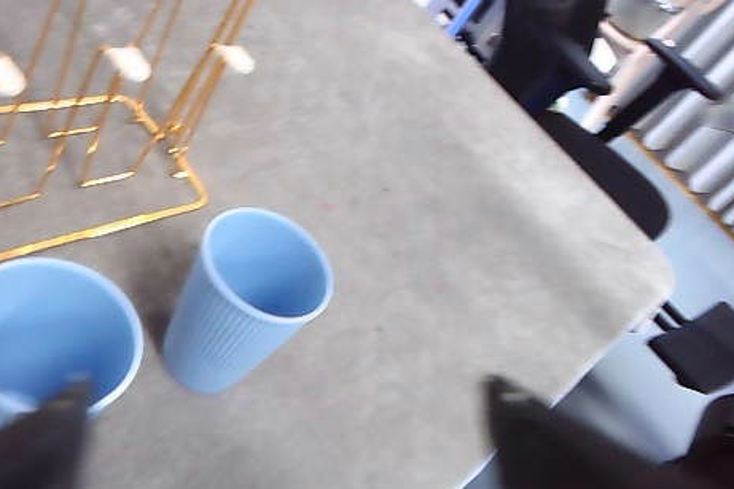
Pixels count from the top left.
TCP to the light blue cup at (261, 282) along tool axis = 31.7cm
the light blue cup at (261, 282) L/R = left
